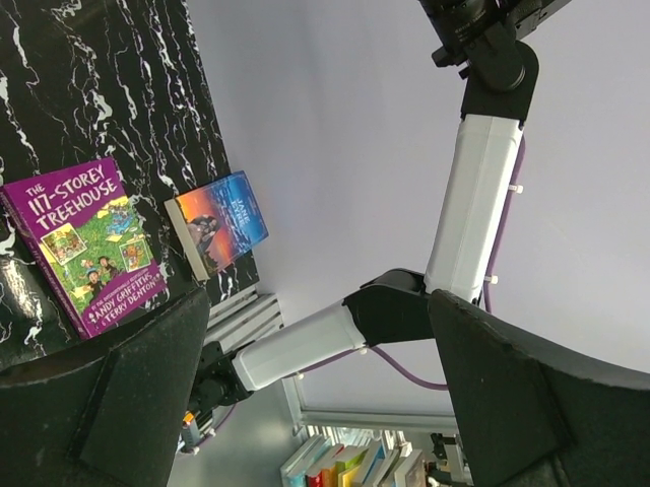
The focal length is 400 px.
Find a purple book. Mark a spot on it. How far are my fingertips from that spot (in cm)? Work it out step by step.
Where the fingertips would meet: at (321, 298), depth: about 14.9 cm
Purple book: at (73, 213), depth: about 47.9 cm
Ahead = object depth - fingertip depth = 47.9 - 14.9 = 33.0 cm
Right of the fingertips: about -30.7 cm
Down from the fingertips: about -6.0 cm
Straight-line distance = sqrt(ahead^2 + right^2 + down^2) = sqrt(33.0^2 + (-30.7)^2 + (-6.0)^2) = 45.5 cm
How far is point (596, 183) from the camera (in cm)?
60.0
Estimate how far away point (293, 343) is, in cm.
48.0
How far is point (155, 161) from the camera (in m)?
0.641
